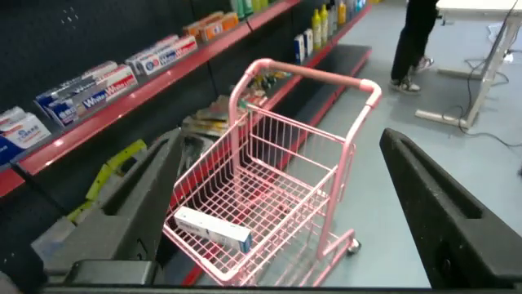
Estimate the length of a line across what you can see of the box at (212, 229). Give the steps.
Real span: about 5.7 cm
Endpoints: (209, 239), (217, 218)
Span in the image = sqrt((217 - 209)^2 + (239 - 218)^2) = 22 px
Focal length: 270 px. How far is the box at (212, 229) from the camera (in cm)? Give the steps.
Distance from the camera = focal length * real span / span in the image = 270 * 5.7 / 22 = 70.0 cm
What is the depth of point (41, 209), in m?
0.964
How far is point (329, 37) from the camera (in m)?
1.720
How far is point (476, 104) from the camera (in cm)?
150.6
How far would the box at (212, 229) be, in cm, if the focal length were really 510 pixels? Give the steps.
Distance from the camera = focal length * real span / span in the image = 510 * 5.7 / 22 = 132.1 cm
